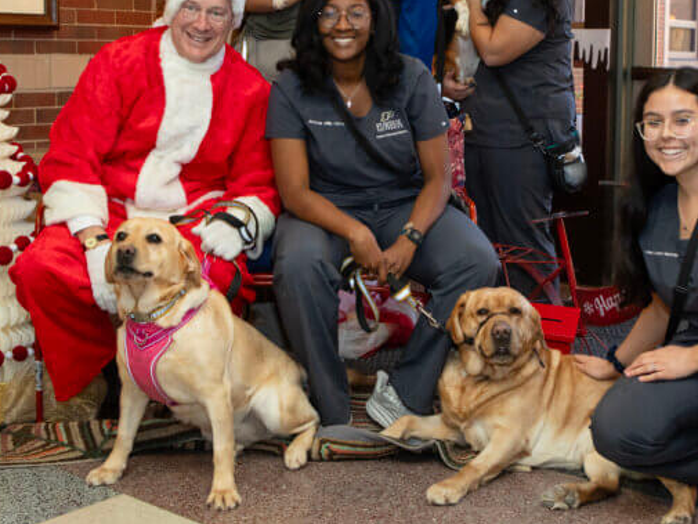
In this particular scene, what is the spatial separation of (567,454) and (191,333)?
1.03 meters

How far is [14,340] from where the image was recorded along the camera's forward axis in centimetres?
351

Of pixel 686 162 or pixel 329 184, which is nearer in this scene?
pixel 686 162

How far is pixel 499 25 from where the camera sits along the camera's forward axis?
3885 millimetres

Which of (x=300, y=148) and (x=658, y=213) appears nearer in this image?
(x=658, y=213)

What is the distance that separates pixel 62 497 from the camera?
2.94 meters

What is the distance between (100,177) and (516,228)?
1.50 m

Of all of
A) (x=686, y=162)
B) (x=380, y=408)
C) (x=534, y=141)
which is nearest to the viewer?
(x=686, y=162)

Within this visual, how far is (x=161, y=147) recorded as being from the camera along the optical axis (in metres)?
3.48

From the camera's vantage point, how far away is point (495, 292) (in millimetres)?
2914

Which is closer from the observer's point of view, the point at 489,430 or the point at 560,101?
the point at 489,430

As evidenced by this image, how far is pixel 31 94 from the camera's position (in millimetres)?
4831

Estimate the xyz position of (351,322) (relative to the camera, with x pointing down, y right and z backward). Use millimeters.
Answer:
(214, 12, -4049)

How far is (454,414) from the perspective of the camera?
305cm

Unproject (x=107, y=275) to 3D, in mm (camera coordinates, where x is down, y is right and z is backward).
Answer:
(31, -592, -2836)

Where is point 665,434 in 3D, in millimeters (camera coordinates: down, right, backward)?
(399, 732, -2610)

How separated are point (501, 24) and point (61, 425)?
1.94 metres

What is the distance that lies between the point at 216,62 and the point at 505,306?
1.28 meters

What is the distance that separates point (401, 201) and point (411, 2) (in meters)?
0.92

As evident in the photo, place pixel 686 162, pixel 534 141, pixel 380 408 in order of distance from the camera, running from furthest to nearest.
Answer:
pixel 534 141 → pixel 380 408 → pixel 686 162

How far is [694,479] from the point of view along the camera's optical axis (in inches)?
108

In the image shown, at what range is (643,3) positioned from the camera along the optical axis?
199 inches

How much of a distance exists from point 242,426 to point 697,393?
1.24 metres
